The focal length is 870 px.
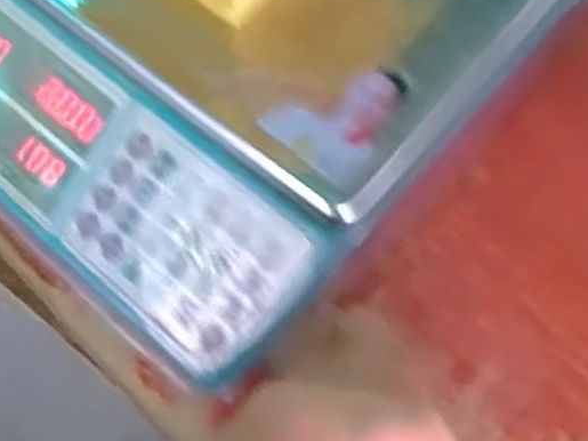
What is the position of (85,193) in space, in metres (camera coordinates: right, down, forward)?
(-0.112, -0.014, 0.455)

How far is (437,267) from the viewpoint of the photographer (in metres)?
0.487

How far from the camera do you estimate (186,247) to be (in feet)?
1.428

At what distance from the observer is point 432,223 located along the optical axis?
492mm

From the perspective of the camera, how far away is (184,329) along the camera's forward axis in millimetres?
434

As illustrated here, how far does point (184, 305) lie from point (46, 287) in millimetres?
105

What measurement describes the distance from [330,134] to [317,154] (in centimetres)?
1.2

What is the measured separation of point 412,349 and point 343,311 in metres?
0.041

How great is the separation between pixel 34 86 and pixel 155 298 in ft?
0.455

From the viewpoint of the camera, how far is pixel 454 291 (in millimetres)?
484

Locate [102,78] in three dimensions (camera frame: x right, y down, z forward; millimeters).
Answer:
(-102, -76, 451)

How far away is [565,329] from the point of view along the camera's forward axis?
18.85 inches

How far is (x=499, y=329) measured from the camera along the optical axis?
479 millimetres

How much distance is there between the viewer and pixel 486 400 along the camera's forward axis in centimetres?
46.5

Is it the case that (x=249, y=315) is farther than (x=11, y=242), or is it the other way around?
(x=11, y=242)

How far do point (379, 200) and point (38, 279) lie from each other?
8.36 inches

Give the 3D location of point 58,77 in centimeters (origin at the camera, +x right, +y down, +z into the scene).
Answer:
(-12.9, -7.8, 46.1)

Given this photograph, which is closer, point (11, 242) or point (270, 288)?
point (270, 288)

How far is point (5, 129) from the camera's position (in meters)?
0.471

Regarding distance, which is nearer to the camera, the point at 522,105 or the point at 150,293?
the point at 150,293

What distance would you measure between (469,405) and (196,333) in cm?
14.6
